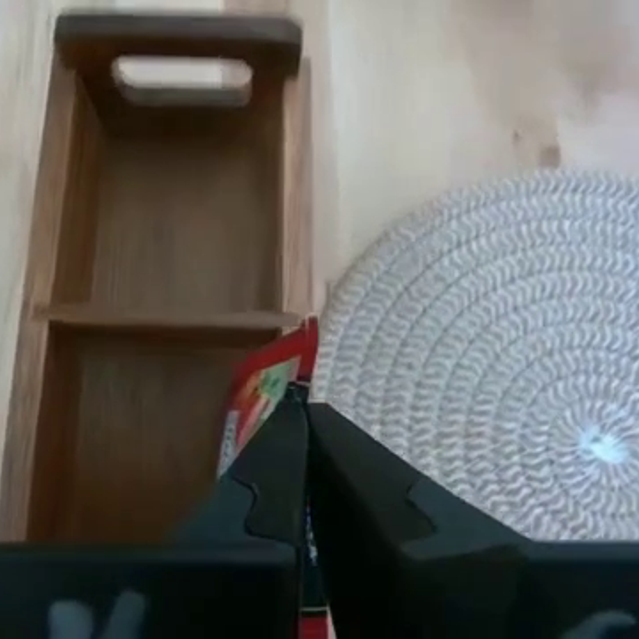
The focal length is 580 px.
The Euclidean distance from the gripper fingertips to the round white woven disc is 13.2 cm.
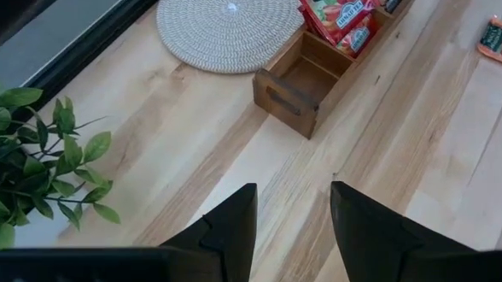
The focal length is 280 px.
The Euclidean distance from the gripper fingertips to the red tea sachet @ (355, 41) is 24.7 cm.
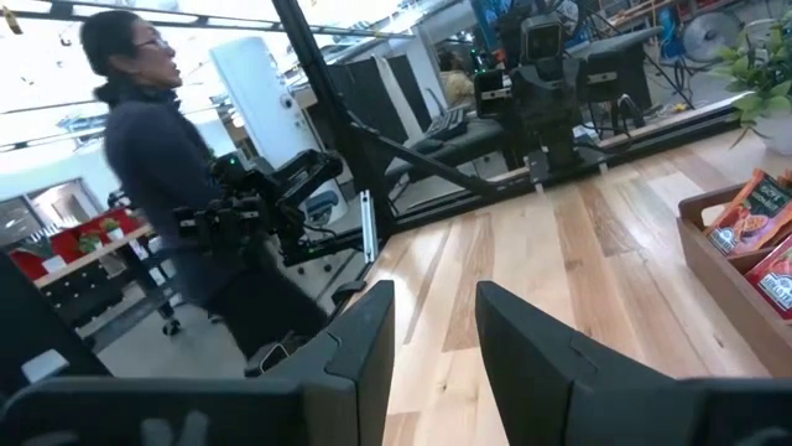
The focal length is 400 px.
The Euclidean distance from the gripper fingertips to the tray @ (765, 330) is 25.4 cm.
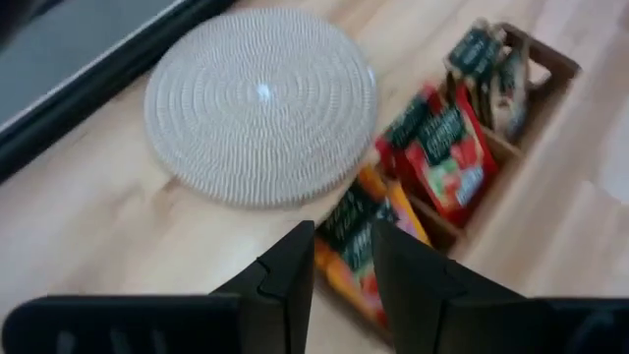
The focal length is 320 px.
The Euclidean distance from the gripper fingertips to the woven white disc is 18.1 cm.
